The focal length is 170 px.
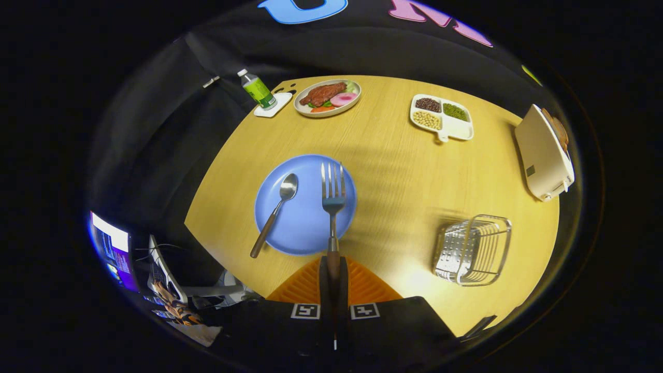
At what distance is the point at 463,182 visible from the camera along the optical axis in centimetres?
25.0

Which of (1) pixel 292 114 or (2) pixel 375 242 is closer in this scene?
(2) pixel 375 242

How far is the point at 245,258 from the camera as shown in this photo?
314mm

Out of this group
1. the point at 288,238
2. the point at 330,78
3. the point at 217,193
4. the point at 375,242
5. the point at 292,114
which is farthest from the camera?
the point at 330,78

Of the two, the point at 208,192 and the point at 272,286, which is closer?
the point at 272,286

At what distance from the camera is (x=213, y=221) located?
38.2 cm

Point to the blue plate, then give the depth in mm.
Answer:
(305,228), 296 mm

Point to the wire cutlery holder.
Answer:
(474, 249)

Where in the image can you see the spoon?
(275, 212)

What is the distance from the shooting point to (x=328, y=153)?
357mm

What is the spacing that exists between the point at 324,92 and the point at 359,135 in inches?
9.03

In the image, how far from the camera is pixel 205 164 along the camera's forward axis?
2.524 ft

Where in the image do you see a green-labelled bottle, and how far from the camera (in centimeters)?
(257,89), 41.8 centimeters

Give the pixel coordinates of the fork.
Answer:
(333,192)

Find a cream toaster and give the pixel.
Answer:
(545,153)

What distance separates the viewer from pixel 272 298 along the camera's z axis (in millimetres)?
73

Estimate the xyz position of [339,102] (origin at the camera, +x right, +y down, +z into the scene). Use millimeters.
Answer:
(11, -289, 410)

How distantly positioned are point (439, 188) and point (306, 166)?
264mm

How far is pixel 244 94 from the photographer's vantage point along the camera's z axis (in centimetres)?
72.6

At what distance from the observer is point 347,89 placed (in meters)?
0.433

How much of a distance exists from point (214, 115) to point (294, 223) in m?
0.925

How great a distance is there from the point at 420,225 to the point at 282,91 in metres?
0.748

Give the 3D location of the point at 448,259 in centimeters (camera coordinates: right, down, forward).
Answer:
(16.1, 10.7, 18.4)
